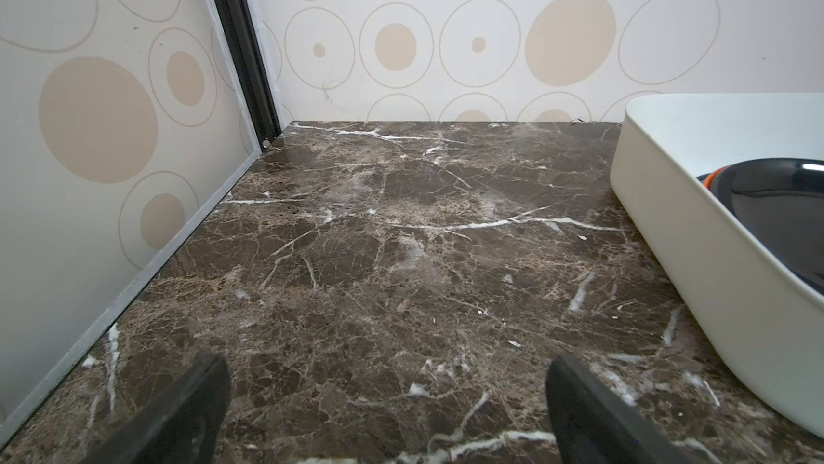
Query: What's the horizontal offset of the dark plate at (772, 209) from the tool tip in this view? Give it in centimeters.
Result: 25.8 cm right
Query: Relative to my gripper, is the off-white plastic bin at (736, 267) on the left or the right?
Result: right
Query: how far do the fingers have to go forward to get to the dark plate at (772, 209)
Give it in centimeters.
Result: approx. 12.1 cm
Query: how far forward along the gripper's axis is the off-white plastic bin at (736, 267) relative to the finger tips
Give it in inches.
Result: approx. 2.8 in
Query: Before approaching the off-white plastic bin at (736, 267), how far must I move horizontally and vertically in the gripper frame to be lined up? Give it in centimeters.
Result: 18.5 cm right, then 2.3 cm down
